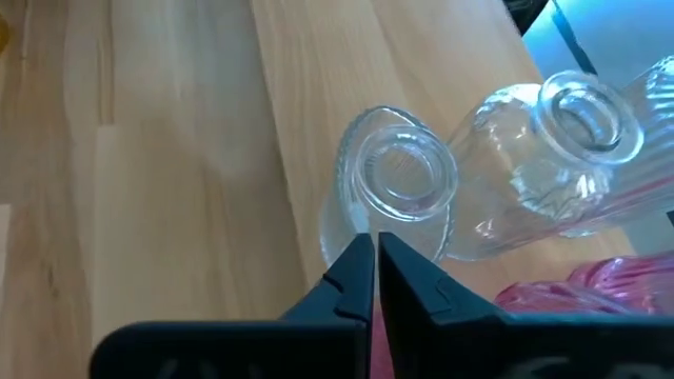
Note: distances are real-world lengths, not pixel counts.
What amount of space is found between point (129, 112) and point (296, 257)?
15.5cm

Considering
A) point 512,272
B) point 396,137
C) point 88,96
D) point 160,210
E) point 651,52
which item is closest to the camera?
point 396,137

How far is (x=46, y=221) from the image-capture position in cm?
20.3

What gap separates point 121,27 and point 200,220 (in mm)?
170

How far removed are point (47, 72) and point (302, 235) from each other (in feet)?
0.729

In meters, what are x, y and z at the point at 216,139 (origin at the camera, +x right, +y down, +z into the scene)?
(-0.089, -0.035, 0.239)

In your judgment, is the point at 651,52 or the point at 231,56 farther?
the point at 651,52

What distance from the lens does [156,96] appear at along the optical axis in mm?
244

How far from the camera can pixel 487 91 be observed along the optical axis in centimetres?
23.6

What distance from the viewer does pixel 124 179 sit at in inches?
8.62

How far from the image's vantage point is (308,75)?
0.218 metres

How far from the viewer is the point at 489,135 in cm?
13.0

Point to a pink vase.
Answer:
[589,294]

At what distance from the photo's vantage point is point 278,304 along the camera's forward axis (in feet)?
0.676

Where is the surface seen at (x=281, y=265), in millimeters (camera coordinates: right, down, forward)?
(-39, 48, 215)

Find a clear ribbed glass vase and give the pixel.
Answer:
(400, 185)

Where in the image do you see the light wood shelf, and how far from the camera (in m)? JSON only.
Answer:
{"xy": [179, 158], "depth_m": 0.230}

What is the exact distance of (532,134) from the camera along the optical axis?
0.120 metres

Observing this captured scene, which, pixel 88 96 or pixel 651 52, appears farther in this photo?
pixel 651 52

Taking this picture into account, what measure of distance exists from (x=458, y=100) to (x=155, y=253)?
21.6cm
